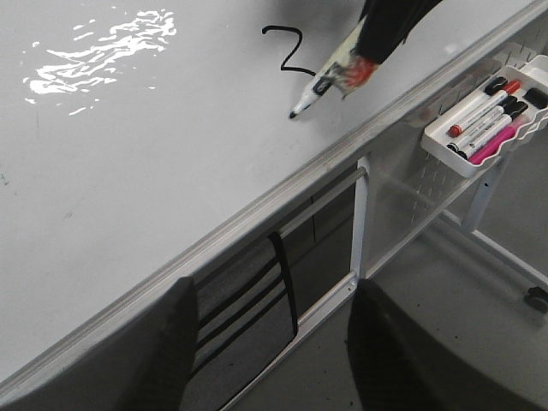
What's the distance from my viewpoint to point (x=330, y=108)? -> 0.362 m
the depth at point (x=26, y=357)? -> 0.272 m
From the viewpoint of this shot, is point (x=274, y=150) under 0.2 m away? (yes/no) -> No
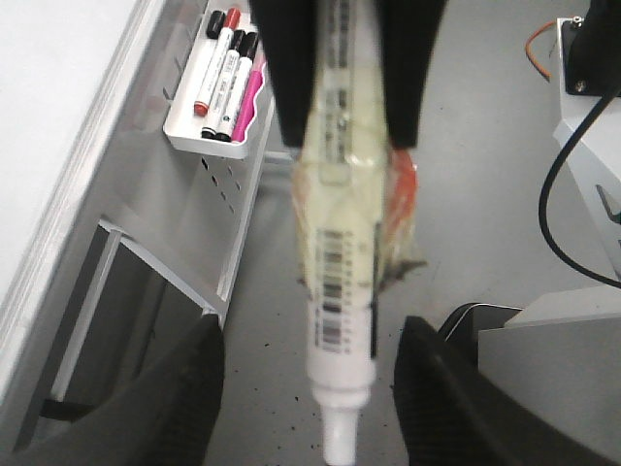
What's the distance from my viewpoint to point (x=295, y=56)? -> 0.088 m
the depth at point (x=445, y=237)? -> 1.115 m
From the viewpoint of this shot, is point (x=157, y=127) under 0.8 m away? (yes/no) -> Yes
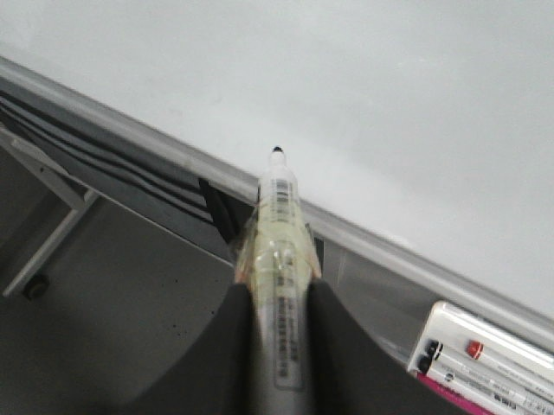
What's the distance from my viewpoint to point (x=266, y=253)? -> 0.114 m
the depth at point (x=131, y=79)? -> 0.315 m
From the viewpoint of this shot, is point (x=356, y=211) under 0.5 m away? (yes/no) -> Yes
